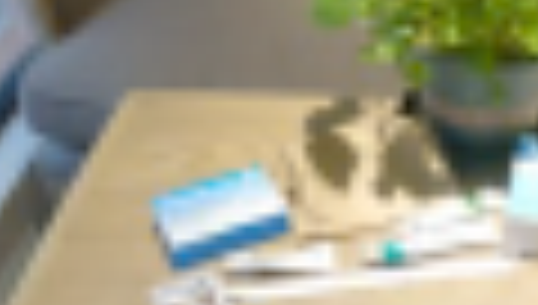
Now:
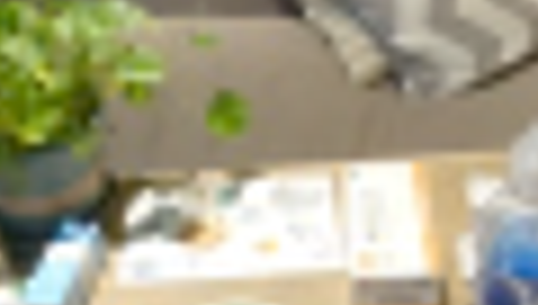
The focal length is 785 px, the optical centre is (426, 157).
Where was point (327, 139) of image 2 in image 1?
out of view
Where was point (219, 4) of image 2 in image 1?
out of view
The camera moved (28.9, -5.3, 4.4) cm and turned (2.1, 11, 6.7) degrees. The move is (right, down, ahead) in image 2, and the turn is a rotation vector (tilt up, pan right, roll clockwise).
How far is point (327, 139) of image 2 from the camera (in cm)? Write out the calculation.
Same point in image 1: out of view, so can't triangulate
Estimated depth: about 128.1 cm
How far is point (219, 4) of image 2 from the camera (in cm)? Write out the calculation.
Same point in image 1: out of view, so can't triangulate
Estimated depth: about 165.3 cm
